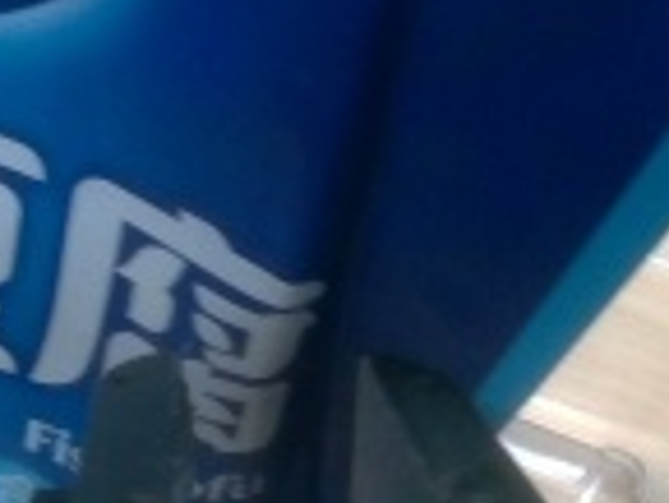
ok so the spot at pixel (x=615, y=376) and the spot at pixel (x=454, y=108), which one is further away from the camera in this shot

The spot at pixel (x=615, y=376).

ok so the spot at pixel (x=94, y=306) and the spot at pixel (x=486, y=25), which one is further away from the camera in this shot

The spot at pixel (x=94, y=306).

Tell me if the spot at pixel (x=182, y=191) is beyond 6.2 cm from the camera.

Yes.

